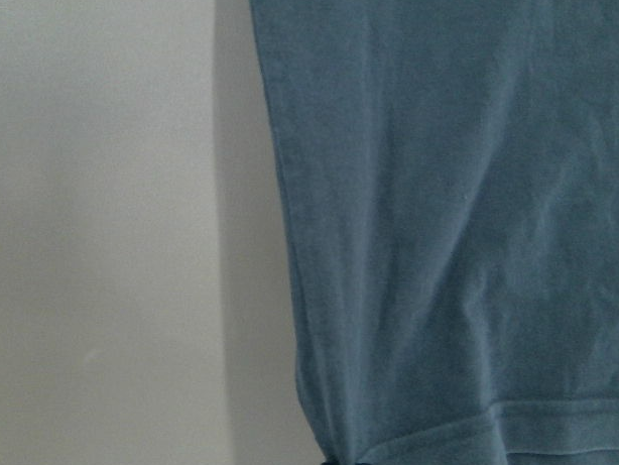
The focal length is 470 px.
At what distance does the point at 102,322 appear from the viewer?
0.197 meters

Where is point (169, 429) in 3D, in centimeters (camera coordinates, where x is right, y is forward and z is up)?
(-5.8, 19.3, -8.1)

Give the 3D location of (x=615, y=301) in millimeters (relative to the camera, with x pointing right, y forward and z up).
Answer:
(140, 212, -31)

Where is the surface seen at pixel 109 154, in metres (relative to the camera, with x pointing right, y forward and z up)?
(-0.087, 0.205, 0.034)

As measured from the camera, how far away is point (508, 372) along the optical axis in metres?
0.205

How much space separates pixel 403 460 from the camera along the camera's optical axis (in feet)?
0.616

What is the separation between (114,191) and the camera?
204mm

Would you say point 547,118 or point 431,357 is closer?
point 431,357

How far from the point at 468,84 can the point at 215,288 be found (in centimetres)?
14.8

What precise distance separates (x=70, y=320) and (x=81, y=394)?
0.031m

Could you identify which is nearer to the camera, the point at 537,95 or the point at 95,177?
the point at 95,177

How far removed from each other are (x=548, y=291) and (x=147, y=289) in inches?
6.99

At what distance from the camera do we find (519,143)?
0.219 metres

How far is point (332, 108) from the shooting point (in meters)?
0.201

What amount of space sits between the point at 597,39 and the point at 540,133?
57mm

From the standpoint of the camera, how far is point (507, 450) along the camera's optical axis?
0.197 metres

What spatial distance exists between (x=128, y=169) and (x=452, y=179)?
0.142 m

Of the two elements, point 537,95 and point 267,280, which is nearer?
point 267,280

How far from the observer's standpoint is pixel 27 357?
193 mm

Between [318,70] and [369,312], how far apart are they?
0.106 m

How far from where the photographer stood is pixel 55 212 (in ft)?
0.659
